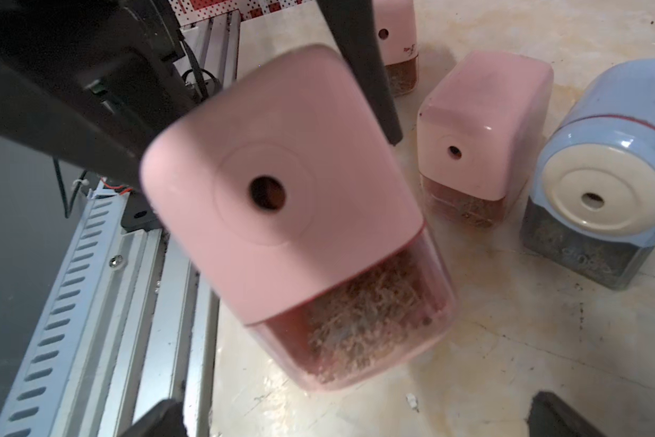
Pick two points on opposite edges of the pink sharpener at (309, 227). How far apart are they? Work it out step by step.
True span ≈ 5.1 cm
Opposite edges: (211, 285), (401, 174)
Apparent span = sqrt((401 - 211)^2 + (285 - 174)^2) = 220 px
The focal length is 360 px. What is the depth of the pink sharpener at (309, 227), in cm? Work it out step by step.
Depth = focal length * true span / apparent span = 360 * 5.1 / 220 = 8.3 cm
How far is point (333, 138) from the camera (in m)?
0.076
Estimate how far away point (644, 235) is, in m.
0.156
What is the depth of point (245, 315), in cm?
8.9
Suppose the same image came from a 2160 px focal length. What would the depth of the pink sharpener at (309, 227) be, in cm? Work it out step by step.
Depth = focal length * true span / apparent span = 2160 * 5.1 / 220 = 50.1 cm
